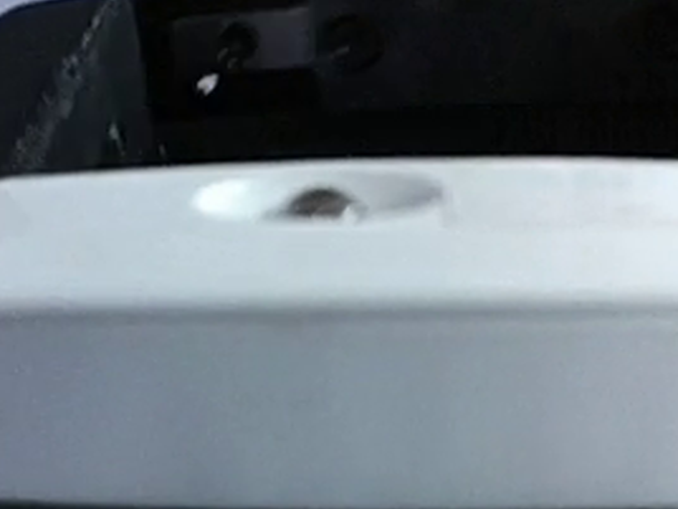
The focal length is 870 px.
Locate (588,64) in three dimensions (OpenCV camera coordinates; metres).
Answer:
(0.031, -0.024, 0.104)

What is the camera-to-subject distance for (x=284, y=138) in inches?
4.54

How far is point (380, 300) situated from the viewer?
4.0 cm

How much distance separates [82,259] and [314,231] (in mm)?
12

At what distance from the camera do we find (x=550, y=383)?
0.040 meters

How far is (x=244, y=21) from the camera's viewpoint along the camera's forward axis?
0.370 ft

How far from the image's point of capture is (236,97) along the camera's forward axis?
0.380ft

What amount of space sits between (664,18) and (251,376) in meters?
0.081

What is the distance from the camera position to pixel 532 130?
10.8cm

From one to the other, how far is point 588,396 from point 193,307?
0.064 ft

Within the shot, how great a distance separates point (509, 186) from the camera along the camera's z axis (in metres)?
0.048

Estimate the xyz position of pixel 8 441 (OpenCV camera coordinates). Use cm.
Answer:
(-1.8, 1.0, 4.5)

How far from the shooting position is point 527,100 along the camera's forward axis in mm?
107

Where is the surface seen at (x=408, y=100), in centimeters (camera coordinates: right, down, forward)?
(0.9, -2.0, 11.1)

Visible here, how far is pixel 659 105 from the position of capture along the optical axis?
0.103 m

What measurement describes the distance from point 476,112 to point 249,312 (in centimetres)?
7.5
